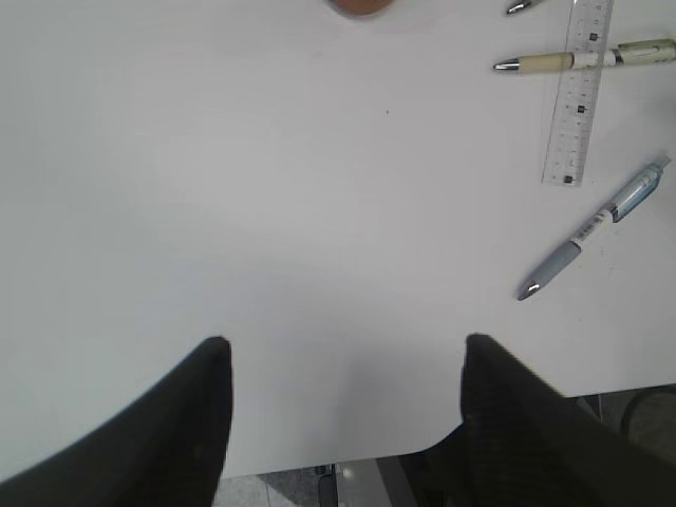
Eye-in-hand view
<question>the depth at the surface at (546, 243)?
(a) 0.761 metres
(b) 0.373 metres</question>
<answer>b</answer>
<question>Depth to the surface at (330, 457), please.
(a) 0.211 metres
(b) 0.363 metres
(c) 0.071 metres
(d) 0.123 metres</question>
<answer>b</answer>
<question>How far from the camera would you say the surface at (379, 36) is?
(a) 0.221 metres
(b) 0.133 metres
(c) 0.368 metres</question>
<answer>c</answer>
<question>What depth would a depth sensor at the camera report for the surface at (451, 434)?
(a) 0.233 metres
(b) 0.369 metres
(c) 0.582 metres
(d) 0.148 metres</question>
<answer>b</answer>
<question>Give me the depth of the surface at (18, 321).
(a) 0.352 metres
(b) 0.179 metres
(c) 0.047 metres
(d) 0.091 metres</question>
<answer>a</answer>
